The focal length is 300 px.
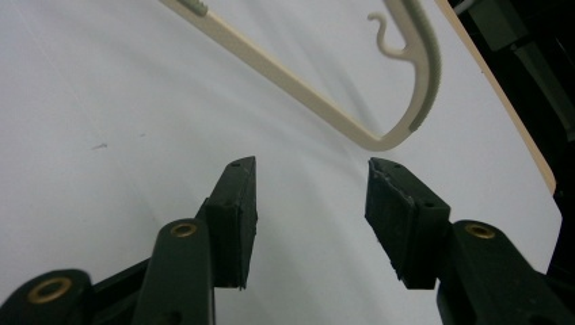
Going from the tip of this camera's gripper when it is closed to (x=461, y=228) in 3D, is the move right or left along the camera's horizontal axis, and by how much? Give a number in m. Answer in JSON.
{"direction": "right", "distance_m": 0.032}

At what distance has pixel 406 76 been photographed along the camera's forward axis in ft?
0.889

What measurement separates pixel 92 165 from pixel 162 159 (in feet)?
0.097

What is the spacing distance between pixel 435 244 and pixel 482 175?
257 millimetres

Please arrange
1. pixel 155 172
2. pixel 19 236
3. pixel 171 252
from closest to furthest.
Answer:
pixel 171 252 < pixel 19 236 < pixel 155 172

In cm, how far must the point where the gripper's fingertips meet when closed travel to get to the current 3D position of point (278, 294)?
7.7

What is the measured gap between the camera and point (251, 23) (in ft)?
0.664

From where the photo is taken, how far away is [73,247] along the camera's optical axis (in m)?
0.121

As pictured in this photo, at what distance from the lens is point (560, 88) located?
1067mm

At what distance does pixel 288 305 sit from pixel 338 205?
2.67 inches

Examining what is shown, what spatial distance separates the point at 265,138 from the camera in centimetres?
18.0

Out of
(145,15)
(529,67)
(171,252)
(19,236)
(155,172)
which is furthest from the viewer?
(529,67)

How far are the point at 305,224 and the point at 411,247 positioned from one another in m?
0.105

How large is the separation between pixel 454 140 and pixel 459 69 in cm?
9.8

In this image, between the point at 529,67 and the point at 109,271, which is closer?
the point at 109,271

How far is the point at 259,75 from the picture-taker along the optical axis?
192 mm

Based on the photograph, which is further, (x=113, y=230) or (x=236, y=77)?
(x=236, y=77)

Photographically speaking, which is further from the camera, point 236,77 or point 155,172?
point 236,77

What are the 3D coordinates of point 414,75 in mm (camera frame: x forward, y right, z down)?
(278, 120, -82)

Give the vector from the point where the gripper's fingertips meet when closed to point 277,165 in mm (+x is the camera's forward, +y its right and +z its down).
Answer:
(66, -15, -4)

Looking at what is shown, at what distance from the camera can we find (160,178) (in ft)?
0.476

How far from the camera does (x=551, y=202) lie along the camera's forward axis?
0.330m

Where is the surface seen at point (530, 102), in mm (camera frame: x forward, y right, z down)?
(961, 801, -197)

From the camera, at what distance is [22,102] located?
128mm

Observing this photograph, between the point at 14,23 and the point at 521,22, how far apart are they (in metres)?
1.362

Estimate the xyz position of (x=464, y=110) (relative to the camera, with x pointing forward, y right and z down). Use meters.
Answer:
(0.302, 0.183, -0.053)

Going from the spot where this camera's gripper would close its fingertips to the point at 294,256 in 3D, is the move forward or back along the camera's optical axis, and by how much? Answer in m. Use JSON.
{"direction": "forward", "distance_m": 0.053}
